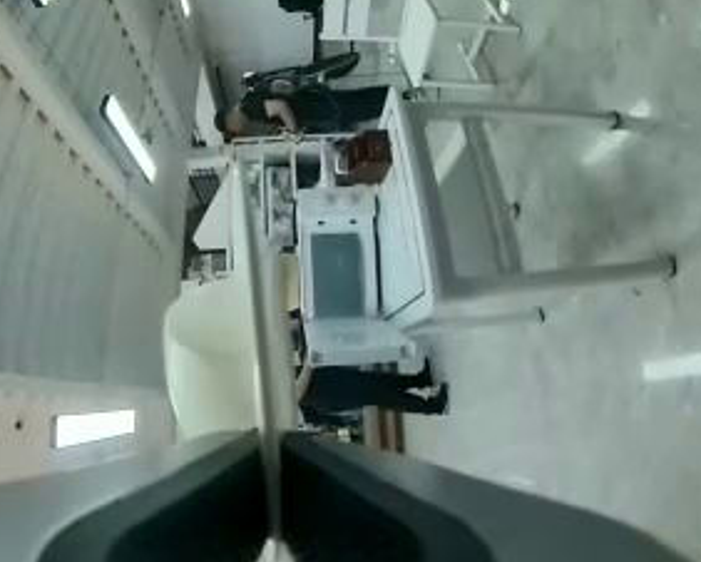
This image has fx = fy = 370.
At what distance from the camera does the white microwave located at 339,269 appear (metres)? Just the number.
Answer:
1.2
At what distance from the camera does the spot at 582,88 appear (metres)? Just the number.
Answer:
1.2
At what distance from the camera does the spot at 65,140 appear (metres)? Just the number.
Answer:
2.3
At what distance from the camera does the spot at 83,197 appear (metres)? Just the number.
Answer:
2.6
